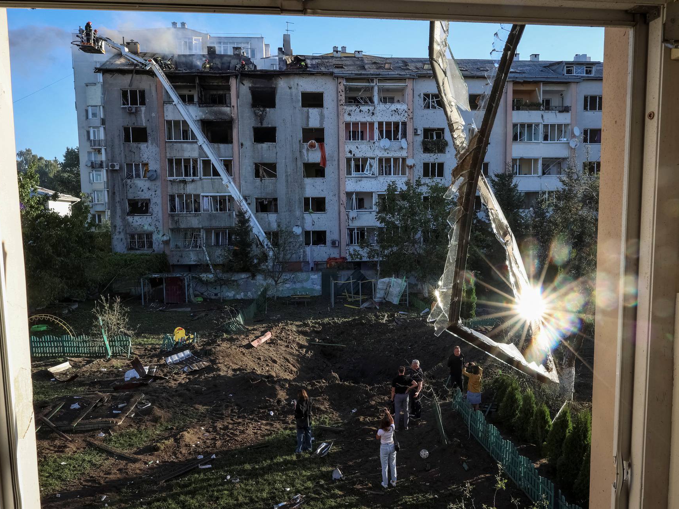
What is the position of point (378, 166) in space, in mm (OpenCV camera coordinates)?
(2809, -6338, 33638)

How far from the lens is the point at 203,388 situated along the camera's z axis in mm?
13667

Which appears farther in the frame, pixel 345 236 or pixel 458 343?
pixel 345 236

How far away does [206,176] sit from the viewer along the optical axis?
3297 cm

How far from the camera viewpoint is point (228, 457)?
9.69 m

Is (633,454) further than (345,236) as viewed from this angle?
No

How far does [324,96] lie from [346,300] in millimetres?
15179

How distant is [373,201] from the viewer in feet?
112

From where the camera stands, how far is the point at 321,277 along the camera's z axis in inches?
1173

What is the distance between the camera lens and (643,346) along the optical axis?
1619 millimetres

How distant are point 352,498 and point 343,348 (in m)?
9.94

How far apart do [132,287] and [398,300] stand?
56.3 ft

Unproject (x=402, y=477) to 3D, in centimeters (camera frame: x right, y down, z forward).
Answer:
(119, 424, 891)

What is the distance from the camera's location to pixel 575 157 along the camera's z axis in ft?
111

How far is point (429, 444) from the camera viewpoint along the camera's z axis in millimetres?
9963

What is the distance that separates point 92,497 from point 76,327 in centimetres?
1610

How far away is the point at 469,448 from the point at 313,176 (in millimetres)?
26968

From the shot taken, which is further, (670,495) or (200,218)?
(200,218)

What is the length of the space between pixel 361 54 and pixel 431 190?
57.4 feet

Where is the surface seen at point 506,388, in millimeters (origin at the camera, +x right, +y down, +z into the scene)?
(3975, 3201, 11246)

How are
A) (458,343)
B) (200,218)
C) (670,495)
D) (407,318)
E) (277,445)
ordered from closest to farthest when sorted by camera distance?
(670,495) < (277,445) < (458,343) < (407,318) < (200,218)

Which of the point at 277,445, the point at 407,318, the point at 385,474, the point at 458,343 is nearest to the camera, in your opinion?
the point at 385,474

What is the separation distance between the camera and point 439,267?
2619 centimetres
